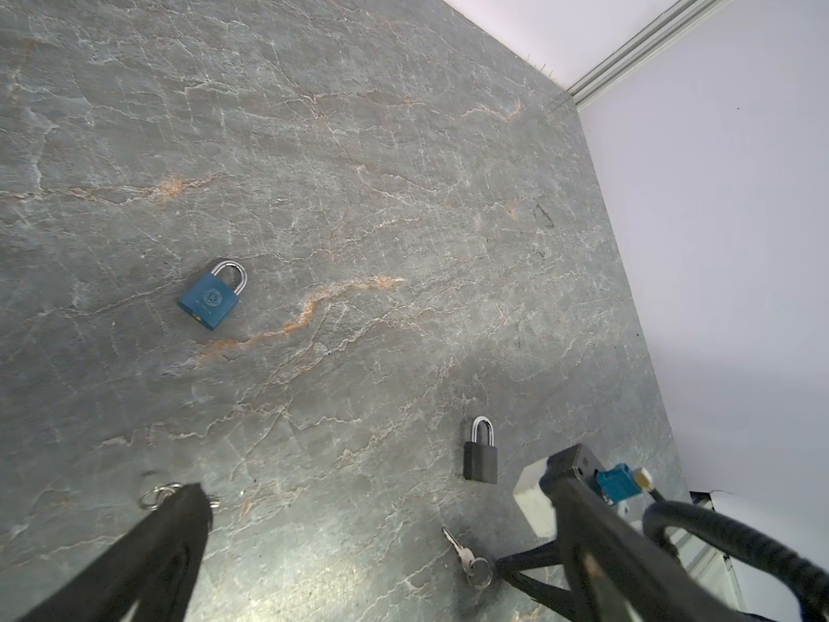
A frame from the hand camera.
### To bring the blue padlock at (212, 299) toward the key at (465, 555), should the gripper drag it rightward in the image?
Yes.

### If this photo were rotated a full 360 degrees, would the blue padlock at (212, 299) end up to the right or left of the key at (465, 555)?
Left.

